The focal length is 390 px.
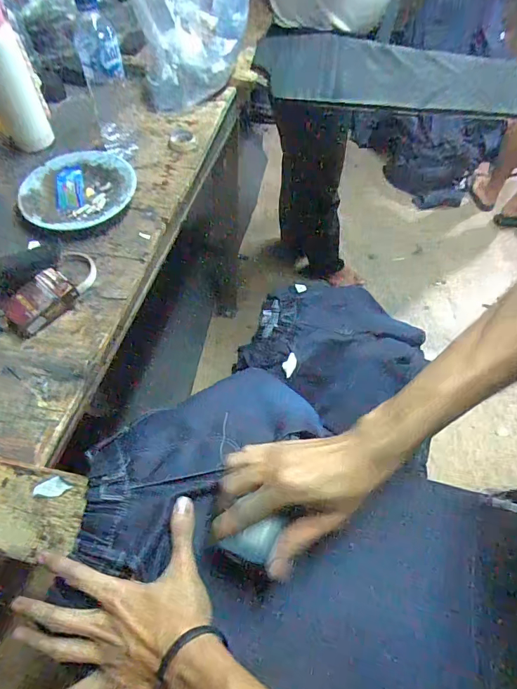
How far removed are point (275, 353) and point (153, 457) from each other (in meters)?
0.554

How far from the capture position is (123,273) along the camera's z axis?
1.989ft

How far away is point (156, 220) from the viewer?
0.678 m

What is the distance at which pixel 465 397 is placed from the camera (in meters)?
0.332

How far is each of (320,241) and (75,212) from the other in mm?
1282

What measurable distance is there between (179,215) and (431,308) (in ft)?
4.615

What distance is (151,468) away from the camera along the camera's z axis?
0.389 m

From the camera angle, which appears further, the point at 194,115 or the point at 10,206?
the point at 194,115

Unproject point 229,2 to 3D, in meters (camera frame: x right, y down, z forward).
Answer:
(-0.059, -0.617, 0.814)

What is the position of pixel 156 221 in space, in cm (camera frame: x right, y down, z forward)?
(-17.2, -20.0, 67.8)

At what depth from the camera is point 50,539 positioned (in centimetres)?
35.4

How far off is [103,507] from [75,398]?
0.562ft

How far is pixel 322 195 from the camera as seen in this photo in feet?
5.093

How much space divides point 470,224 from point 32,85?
208.3 cm

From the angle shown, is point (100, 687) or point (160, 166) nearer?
point (100, 687)

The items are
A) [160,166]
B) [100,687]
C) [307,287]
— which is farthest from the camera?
[307,287]

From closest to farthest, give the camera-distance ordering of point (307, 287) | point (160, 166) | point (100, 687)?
1. point (100, 687)
2. point (160, 166)
3. point (307, 287)

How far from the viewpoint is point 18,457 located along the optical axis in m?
0.425

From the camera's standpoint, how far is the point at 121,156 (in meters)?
0.748

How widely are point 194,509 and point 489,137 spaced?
221.4cm

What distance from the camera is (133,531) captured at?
343 mm

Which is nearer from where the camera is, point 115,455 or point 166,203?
point 115,455

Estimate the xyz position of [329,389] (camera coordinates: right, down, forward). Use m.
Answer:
(0.163, 0.110, 0.936)
